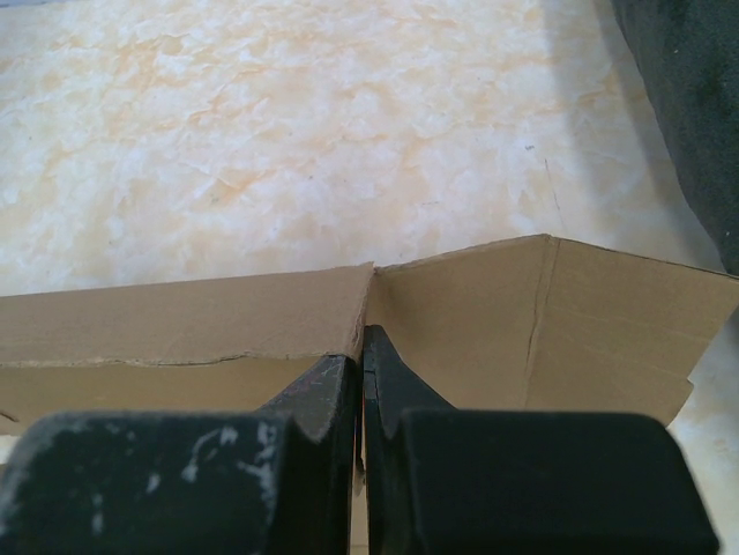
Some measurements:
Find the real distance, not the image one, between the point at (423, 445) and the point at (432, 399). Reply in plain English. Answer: The vector from the point at (423, 445) to the point at (432, 399) has a length of 5.6 cm.
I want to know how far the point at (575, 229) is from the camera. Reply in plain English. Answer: The point at (575, 229) has a depth from the camera of 33.3 cm.
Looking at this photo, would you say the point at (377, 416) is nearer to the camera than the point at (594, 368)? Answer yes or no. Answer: Yes.
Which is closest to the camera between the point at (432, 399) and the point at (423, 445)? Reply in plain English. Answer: Comparing how far the point at (432, 399) and the point at (423, 445) are from the camera, the nearer is the point at (423, 445).
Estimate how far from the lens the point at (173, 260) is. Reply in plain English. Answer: Relative to the camera, the point at (173, 260) sits at a depth of 38.0 cm.
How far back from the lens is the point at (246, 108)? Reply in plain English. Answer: Relative to the camera, the point at (246, 108) sits at a depth of 42.1 cm.
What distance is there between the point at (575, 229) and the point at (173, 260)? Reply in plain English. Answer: A string stretched from the point at (575, 229) to the point at (173, 260) would measure 32.2 cm.
